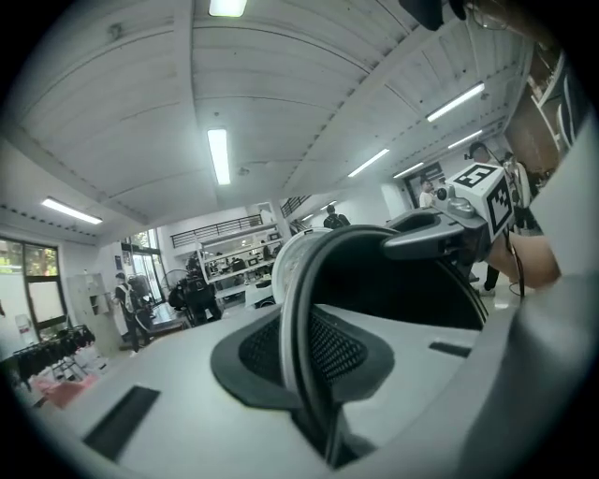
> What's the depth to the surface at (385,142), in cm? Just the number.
275.5
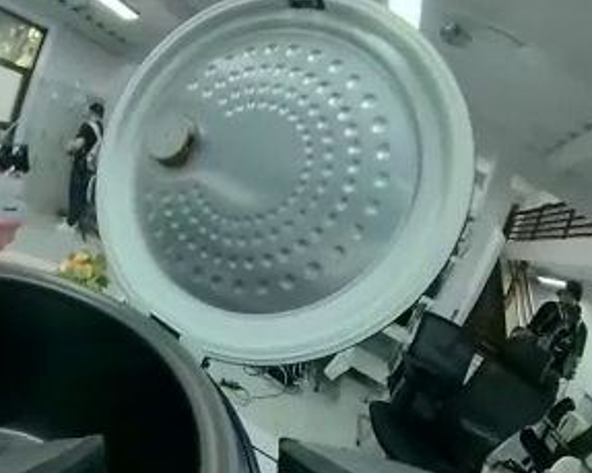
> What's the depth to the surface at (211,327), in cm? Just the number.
19.0
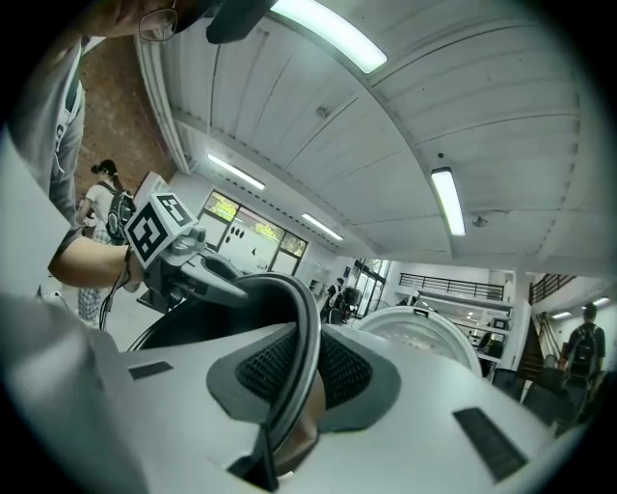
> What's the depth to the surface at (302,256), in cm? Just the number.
516.9
